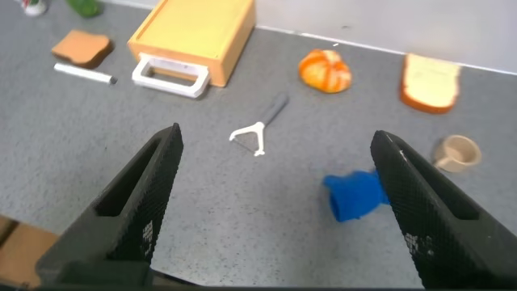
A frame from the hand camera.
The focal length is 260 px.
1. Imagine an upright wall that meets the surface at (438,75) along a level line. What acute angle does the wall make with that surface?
90 degrees
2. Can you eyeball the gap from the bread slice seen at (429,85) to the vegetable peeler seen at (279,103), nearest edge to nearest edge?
22.3 cm
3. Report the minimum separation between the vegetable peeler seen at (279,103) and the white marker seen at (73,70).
28.6 cm
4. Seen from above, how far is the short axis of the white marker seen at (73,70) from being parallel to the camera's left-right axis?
71 degrees
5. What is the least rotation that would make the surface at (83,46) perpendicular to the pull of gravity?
1 degree
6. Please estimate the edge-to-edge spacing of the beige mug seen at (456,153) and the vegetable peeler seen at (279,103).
27.3 cm
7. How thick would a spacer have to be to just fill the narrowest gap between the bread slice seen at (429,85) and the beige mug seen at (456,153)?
6.7 cm
